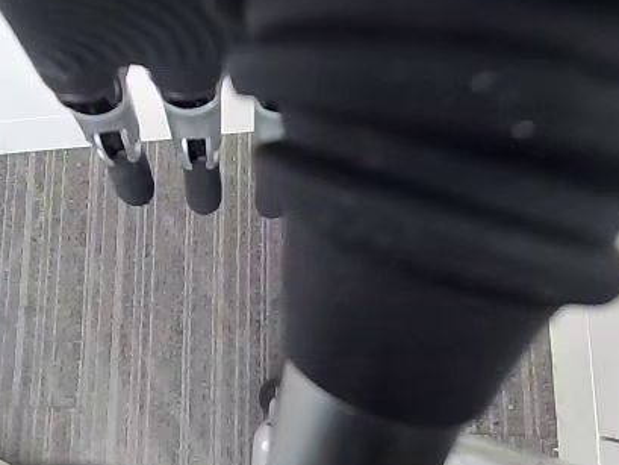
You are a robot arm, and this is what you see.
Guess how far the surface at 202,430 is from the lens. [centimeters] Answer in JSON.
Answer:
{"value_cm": 54.0}
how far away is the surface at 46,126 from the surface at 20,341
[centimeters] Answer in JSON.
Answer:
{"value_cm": 29.6}
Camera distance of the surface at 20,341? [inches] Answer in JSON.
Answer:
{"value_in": 22.6}
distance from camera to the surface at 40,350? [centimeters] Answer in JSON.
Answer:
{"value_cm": 57.0}
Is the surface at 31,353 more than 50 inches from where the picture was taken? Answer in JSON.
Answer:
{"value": false}
